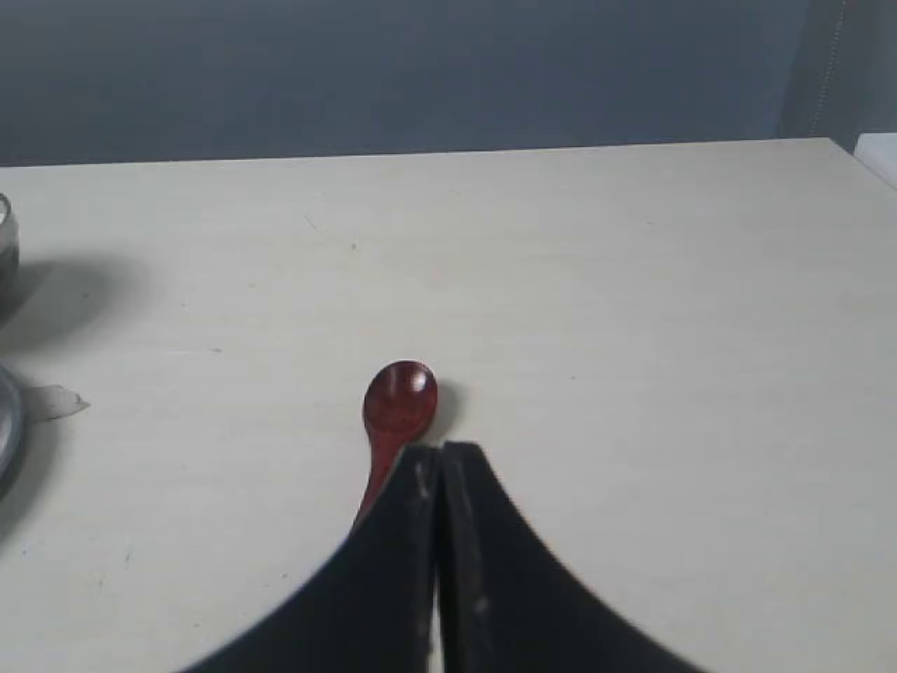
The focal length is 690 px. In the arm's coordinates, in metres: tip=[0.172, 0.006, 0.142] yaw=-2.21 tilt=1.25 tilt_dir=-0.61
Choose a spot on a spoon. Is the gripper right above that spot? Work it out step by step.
Spoon: pixel (401, 401)
Spot straight below the gripper: below the picture
Gap right in the picture ≈ -0.034 m
Gap up in the picture ≈ 0.177 m
Picture right, in the arm's axes = (cos(yaw), sin(yaw)) = (cos(-2.21), sin(-2.21)) = (-0.597, -0.803)
Picture up, in the arm's axes = (-sin(yaw), cos(yaw)) = (0.803, -0.597)
Move = gap right × picture right + gap up × picture up = -0.034 × (-0.597, -0.803) + 0.177 × (0.803, -0.597) = (0.162, -0.078) m
Target = tip + move = (0.172, 0.006) + (0.162, -0.078) = (0.334, -0.072) m
Distance to move = √(0.162² + (-0.078)²) = 0.180 m
Lined up (within 0.02 m)? 0.180 ≥ 0.02, so no
